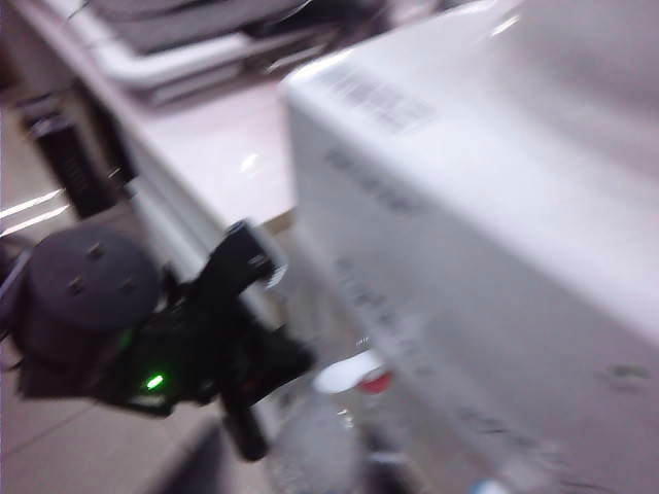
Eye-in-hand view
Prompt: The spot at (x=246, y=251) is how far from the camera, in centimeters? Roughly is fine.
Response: Approximately 30 centimeters.

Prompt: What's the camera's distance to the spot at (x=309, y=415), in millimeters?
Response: Approximately 323 millimeters.

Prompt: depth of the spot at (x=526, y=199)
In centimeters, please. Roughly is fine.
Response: 18 centimeters or so.

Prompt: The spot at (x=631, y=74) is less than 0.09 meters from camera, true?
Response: No.

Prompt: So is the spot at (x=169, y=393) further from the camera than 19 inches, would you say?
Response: No.

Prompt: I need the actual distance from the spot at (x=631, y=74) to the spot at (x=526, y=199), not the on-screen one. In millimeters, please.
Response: 67 millimeters or so.

